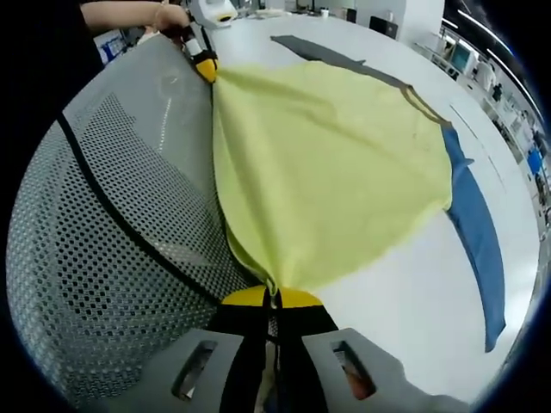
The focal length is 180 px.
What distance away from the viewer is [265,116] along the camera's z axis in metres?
0.214

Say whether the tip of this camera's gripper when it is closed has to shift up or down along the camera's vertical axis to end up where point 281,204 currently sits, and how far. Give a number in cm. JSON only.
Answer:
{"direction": "up", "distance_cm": 5.8}

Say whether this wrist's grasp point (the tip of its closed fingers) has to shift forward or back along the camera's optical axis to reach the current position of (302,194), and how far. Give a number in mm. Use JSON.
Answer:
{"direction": "forward", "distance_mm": 36}

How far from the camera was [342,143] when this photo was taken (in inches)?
7.32

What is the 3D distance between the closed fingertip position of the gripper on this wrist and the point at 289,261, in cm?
1.6

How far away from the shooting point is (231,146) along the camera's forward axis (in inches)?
7.69

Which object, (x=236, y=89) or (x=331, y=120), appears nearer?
(x=331, y=120)

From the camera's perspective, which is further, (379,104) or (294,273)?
(379,104)

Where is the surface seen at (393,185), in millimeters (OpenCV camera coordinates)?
(125, -23, 158)

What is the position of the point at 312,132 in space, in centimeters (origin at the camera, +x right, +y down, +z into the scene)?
(4.8, -8.9, 19.8)

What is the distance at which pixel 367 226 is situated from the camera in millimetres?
146

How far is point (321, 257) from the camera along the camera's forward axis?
5.44 inches

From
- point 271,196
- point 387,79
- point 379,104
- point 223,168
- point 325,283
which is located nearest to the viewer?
point 325,283

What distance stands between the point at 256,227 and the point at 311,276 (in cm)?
6.0

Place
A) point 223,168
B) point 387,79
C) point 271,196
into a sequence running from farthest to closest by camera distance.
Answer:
1. point 387,79
2. point 223,168
3. point 271,196

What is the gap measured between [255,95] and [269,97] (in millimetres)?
21

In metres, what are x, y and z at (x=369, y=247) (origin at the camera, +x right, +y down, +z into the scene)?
(0.084, 0.034, 0.139)

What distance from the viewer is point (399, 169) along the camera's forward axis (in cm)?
16.4

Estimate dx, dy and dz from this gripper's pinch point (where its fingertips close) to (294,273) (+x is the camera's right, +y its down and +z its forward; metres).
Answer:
(0.005, -0.005, 0.005)

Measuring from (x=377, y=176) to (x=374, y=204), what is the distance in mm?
33

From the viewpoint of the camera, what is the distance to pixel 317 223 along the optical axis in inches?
5.96

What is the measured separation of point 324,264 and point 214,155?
0.162 metres

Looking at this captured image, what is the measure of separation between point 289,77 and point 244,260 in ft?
0.951

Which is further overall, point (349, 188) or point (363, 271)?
point (349, 188)

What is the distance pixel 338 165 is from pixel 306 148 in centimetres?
3.9

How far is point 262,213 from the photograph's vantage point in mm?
155

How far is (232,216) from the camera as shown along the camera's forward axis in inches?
6.23
